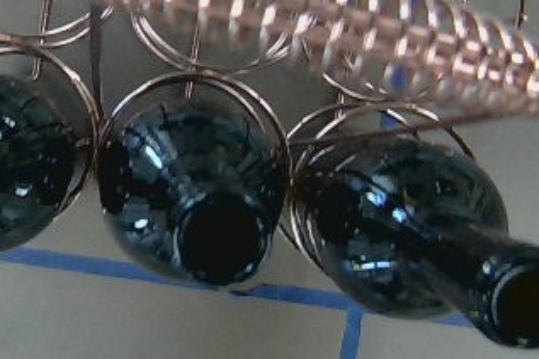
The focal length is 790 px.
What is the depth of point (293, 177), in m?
0.353
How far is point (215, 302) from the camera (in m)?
0.461
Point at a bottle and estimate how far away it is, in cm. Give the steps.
Position in the image: (402, 218)
Edges: (417, 317), (460, 153)
Size in pixels = sqrt((460 - 417)^2 + (317 - 153)^2) = 170 px
Real size: about 6.3 cm
Distance = focal length * real size / size in pixels = 790 * 6.3 / 170 = 29.3 cm
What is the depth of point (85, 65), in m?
0.447
